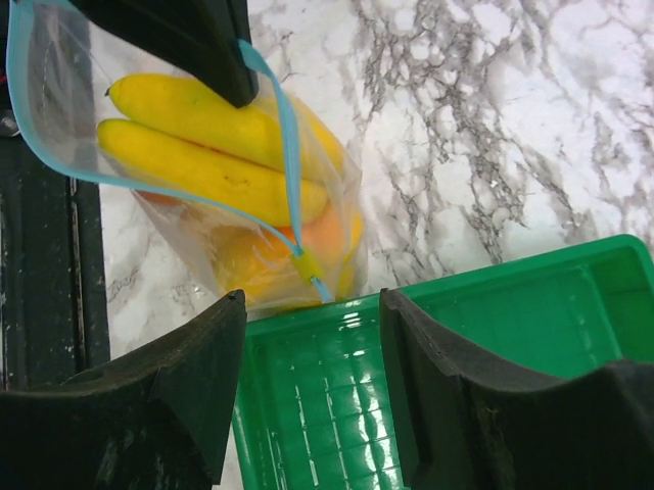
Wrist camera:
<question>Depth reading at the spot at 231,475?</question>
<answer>Roughly 34.8 centimeters from the viewpoint.</answer>
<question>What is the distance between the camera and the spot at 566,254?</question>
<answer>34.3 centimeters from the camera.</answer>
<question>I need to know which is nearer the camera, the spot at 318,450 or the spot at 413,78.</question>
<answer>The spot at 318,450, by the look of it.</answer>
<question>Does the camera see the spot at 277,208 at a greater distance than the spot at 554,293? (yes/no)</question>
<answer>no</answer>
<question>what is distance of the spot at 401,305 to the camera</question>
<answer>Around 12.2 centimeters.</answer>
